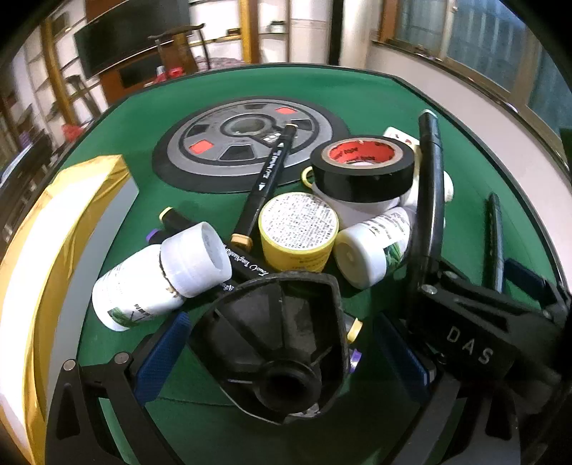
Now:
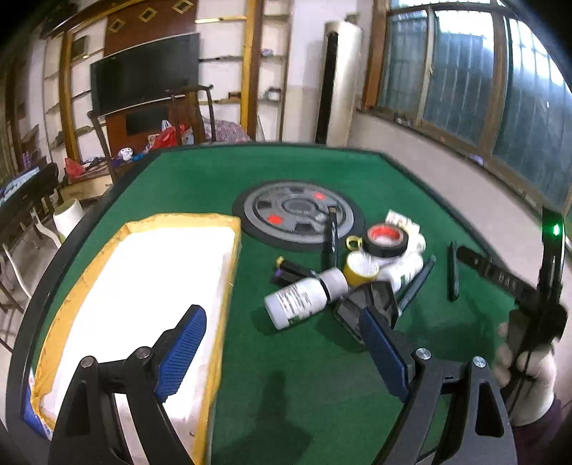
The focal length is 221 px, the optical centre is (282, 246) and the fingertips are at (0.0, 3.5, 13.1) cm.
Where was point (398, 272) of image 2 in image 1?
[380, 239]
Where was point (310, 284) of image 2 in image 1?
[144, 259]
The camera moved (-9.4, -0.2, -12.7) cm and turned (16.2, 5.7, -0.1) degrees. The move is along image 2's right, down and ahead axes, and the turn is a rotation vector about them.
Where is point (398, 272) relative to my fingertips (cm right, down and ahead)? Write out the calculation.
Match in image 1: (380, 239)
Lens distortion: too large to triangulate
Estimated depth ≈ 22.5 cm
Right of the camera ≈ 13.2 cm
Down from the camera ≈ 3.0 cm
Offset = (right, down, depth) - fingertips = (13.2, 3.0, 22.5) - (0.0, 3.5, 13.1) = (13.2, -0.5, 9.4) cm
Would the fingertips close on that exact spot? no
